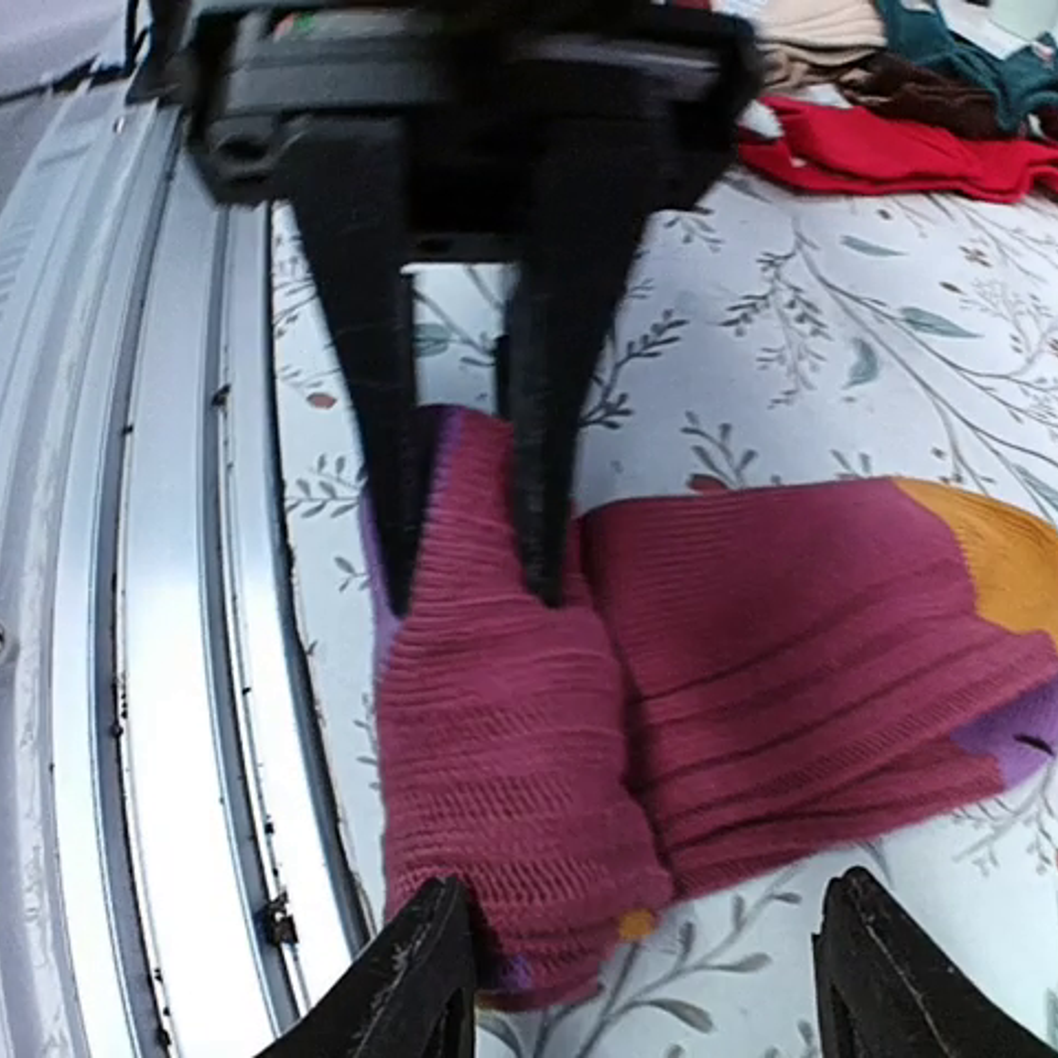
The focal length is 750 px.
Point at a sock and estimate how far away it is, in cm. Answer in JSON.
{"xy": [503, 748], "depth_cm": 10.0}
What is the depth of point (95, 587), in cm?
14.4
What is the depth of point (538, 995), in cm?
9.1
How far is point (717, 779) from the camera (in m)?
0.131
